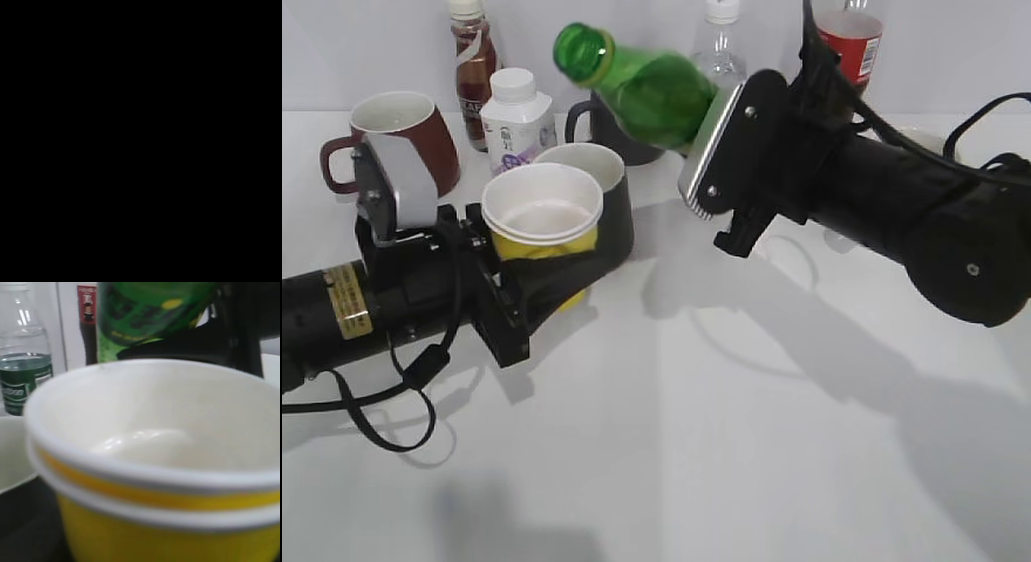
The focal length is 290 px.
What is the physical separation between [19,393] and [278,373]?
1.481 feet

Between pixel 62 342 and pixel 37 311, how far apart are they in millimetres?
66

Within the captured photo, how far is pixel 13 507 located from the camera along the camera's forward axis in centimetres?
13.7

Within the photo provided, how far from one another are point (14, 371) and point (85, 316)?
11.5 cm

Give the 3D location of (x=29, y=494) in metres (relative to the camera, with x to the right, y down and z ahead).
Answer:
(-0.052, 0.034, 0.141)

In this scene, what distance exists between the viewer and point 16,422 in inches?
7.64

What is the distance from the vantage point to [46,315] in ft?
1.517

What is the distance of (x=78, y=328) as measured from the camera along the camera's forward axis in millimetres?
512

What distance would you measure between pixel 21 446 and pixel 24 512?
0.064m

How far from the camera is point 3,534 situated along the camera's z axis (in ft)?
0.450

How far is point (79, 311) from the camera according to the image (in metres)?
0.366

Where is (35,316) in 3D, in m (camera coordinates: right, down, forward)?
(-0.112, -0.114, 0.311)

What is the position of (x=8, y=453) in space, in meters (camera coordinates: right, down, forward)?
(-0.087, 0.021, 0.195)

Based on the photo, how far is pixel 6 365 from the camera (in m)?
0.310

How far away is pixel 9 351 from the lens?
0.307 metres

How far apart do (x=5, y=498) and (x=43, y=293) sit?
39.9 centimetres

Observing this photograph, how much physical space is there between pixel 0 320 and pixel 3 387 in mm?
69

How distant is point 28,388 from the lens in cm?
31.9
